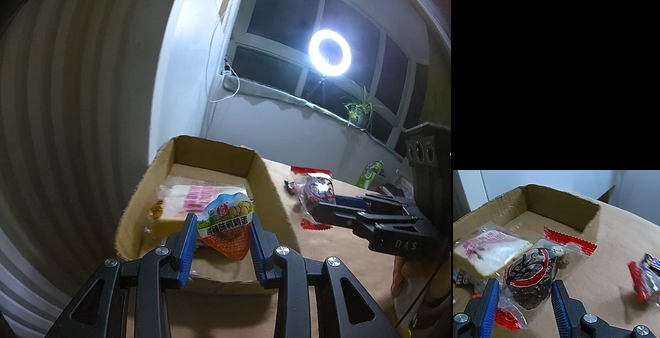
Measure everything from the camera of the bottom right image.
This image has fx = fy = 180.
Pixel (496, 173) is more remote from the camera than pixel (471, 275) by 79 millimeters.
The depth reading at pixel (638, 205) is 733 millimeters.
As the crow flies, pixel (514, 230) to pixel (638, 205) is 638 millimeters.
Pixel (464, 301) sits 210 millimeters from the camera.
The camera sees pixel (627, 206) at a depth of 779 millimeters.
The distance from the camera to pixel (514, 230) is 314 millimeters.
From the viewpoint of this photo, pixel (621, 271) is 254 millimeters away.
